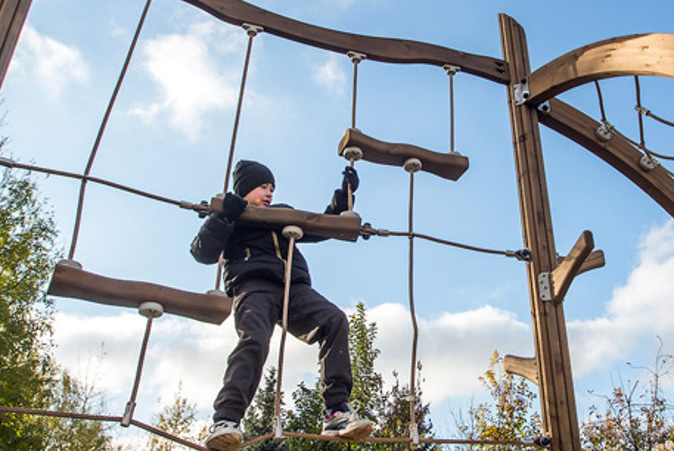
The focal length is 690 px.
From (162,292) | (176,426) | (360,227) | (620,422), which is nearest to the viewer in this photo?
(162,292)

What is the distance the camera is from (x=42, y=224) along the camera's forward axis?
1433 cm

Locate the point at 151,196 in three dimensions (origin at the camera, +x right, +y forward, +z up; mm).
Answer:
(-767, 3130, 128)

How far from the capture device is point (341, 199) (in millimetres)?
3623

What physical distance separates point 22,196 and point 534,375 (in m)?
13.1

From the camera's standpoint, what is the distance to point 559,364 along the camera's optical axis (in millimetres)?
3221

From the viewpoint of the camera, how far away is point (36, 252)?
1349cm

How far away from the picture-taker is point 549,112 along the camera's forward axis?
386 cm

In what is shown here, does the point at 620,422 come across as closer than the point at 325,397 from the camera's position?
No

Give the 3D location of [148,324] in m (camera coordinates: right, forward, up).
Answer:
(-0.72, 2.91, -0.39)

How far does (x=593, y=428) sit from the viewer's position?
45.9 feet

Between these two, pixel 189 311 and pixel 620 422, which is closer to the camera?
pixel 189 311

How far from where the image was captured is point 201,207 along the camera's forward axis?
10.5 feet

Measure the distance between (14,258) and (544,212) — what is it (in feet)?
37.3

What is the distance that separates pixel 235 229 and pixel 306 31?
49.8 inches

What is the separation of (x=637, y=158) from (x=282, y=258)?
198 cm

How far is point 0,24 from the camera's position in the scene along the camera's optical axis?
3.17 m

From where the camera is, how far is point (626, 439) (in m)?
13.7

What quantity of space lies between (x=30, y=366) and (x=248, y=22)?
35.4ft

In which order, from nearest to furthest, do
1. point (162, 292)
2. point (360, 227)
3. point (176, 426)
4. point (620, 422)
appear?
point (162, 292), point (360, 227), point (620, 422), point (176, 426)

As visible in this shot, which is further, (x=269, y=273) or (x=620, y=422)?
(x=620, y=422)

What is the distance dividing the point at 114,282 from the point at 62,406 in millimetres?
17835

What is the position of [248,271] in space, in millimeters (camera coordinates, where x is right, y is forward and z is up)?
(-396, 3430, -219)
